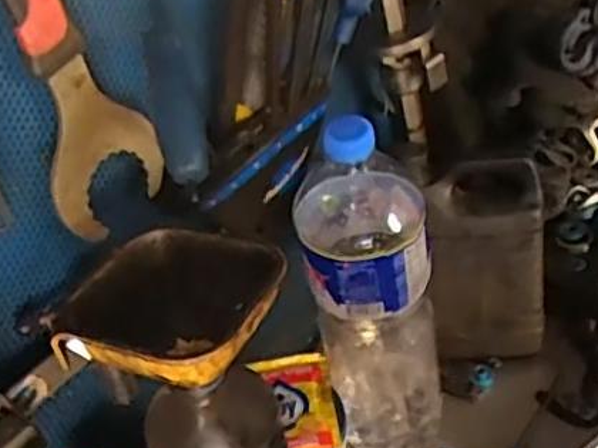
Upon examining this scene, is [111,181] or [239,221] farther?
[239,221]

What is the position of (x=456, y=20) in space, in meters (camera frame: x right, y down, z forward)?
(0.133, -0.171, 0.699)

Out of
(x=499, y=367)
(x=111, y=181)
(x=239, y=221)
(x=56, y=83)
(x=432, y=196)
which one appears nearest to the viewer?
(x=56, y=83)

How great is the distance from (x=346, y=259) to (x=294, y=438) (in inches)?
6.15

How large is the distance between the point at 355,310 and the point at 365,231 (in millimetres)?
66

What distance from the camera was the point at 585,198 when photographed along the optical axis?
0.788m

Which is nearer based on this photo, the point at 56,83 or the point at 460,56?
the point at 56,83

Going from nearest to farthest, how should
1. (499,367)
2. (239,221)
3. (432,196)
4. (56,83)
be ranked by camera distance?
(56,83)
(239,221)
(432,196)
(499,367)

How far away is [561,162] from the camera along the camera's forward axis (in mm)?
742

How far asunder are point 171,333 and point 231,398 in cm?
5.2

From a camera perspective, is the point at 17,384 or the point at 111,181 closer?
the point at 17,384

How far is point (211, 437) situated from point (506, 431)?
332mm

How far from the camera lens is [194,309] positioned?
0.434 metres

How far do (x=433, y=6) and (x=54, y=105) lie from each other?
0.334m

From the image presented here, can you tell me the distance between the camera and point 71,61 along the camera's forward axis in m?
0.443

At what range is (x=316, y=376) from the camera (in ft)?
2.077

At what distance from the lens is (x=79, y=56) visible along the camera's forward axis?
447 millimetres

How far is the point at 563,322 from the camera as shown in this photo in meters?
0.729

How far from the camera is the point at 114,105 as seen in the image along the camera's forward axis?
47.2cm

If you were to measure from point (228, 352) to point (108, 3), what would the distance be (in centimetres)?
21.5

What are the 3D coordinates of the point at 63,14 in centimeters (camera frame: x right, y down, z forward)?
(-11.5, -10.2, 42.5)

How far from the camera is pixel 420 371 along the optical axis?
69.4 cm

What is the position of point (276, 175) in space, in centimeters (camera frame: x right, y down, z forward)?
(-1.5, -3.3, 57.2)
